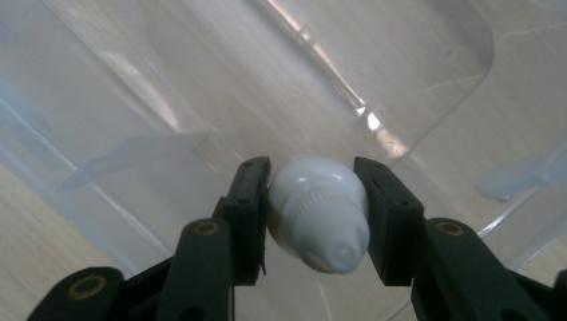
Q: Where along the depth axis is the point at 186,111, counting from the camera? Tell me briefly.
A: Close to 17.3 cm.
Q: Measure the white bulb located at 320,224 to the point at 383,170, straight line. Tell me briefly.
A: Around 3.8 cm, point to point.
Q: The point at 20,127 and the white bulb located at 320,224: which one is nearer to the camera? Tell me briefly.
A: It's the white bulb located at 320,224.
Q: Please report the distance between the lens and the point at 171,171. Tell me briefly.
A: Looks like 17.8 cm.
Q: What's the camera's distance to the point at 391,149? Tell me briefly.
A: Roughly 17.6 cm.
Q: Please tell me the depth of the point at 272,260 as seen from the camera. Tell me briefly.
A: 18.6 cm or so.
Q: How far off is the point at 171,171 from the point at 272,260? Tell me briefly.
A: Straight line: 8.4 cm.
